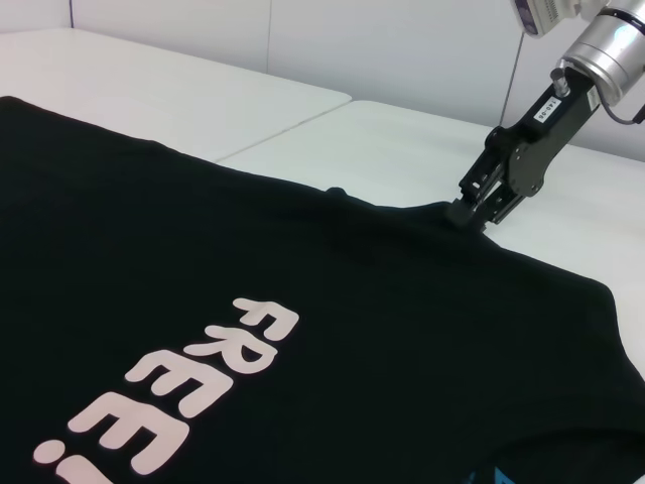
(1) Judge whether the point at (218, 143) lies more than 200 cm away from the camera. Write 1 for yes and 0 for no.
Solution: 0
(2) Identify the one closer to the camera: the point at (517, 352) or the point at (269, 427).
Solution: I'd say the point at (269, 427).
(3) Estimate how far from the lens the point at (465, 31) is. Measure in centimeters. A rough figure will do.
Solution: 82 cm from the camera.
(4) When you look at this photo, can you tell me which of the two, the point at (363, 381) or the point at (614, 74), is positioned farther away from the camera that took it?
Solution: The point at (614, 74) lies farther out.
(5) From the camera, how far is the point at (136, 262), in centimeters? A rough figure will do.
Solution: I'd estimate 43 cm.
